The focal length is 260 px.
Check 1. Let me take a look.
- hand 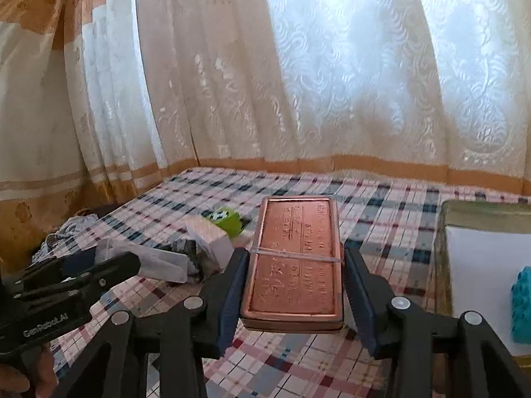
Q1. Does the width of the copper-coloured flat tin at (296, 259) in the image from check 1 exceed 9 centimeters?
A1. No

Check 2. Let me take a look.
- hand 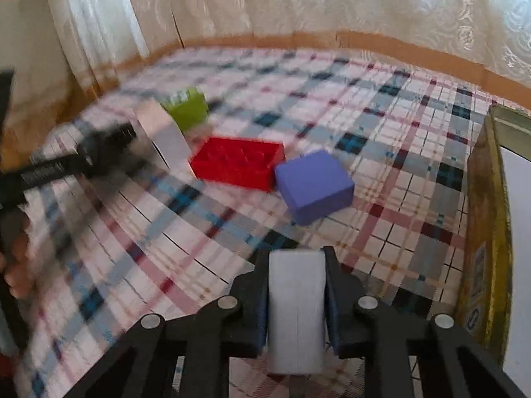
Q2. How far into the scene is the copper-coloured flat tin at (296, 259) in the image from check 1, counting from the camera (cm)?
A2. About 11.1 centimeters

